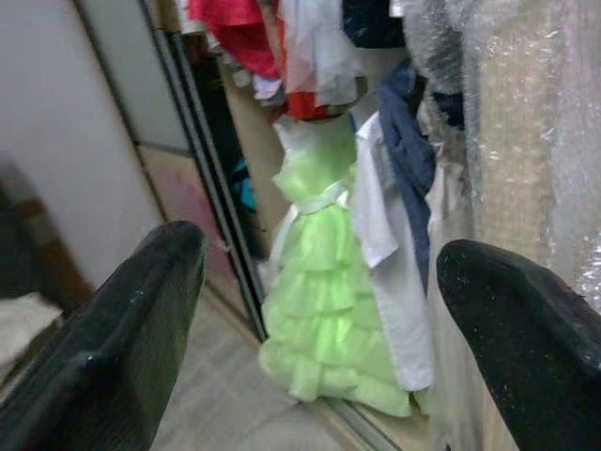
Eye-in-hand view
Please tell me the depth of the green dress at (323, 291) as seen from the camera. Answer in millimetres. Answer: 747
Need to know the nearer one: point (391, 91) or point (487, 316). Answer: point (487, 316)
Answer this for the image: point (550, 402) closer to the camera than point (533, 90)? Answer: yep
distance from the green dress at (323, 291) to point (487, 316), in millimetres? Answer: 675
